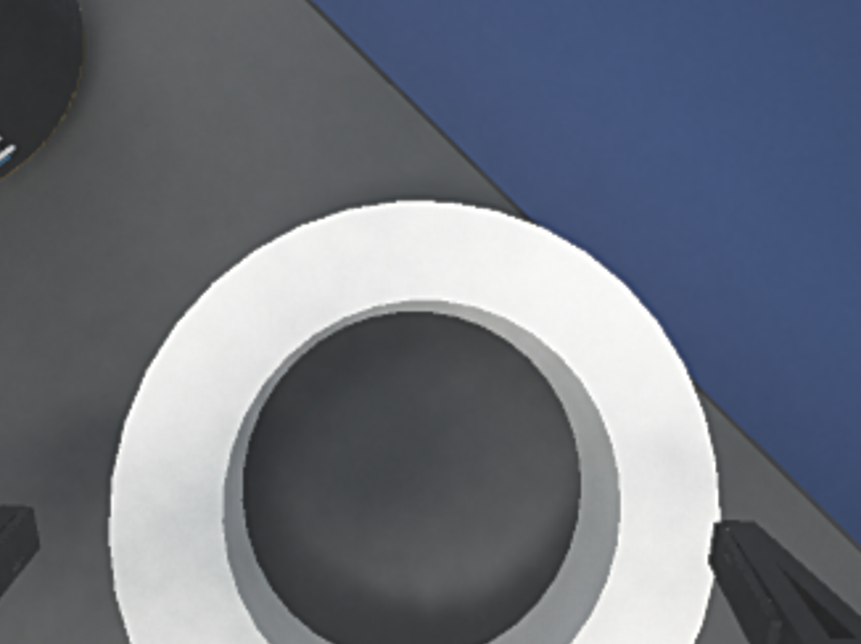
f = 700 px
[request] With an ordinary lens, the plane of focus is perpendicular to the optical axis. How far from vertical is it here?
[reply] approx. 82 degrees
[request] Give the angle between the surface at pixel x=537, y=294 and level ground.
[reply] approx. 0 degrees
